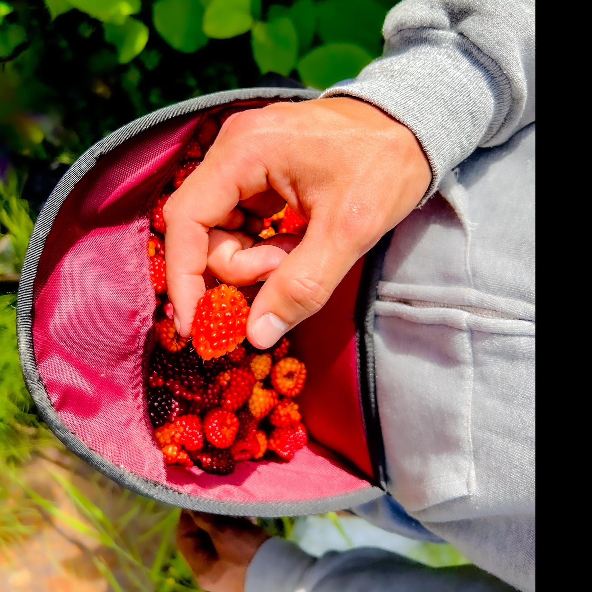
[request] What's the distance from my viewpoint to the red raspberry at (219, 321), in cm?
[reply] about 23.9 cm
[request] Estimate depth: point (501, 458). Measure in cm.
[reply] about 23.1 cm
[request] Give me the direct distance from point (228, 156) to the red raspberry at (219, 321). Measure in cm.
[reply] about 5.6 cm
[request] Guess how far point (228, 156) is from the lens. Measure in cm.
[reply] about 23.1 cm
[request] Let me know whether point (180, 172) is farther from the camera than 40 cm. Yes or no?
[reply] no
